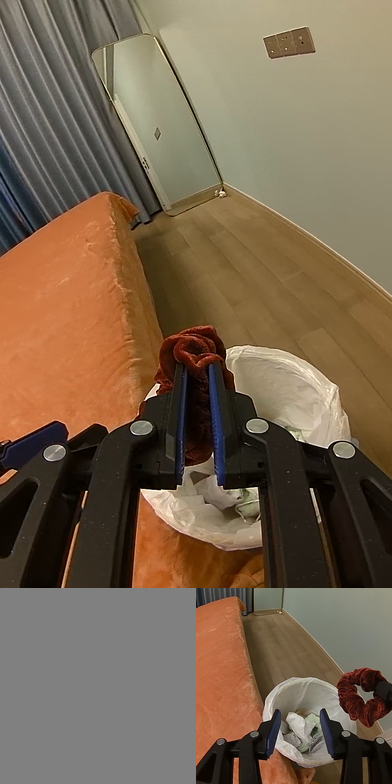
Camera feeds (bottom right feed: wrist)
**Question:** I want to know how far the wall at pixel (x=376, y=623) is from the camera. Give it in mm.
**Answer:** Roughly 569mm.

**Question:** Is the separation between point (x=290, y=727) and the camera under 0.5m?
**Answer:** Yes

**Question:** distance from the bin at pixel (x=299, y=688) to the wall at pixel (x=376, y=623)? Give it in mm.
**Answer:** Around 713mm.

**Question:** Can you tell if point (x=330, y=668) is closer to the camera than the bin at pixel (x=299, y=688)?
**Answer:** No

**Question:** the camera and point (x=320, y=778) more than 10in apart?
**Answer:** Yes

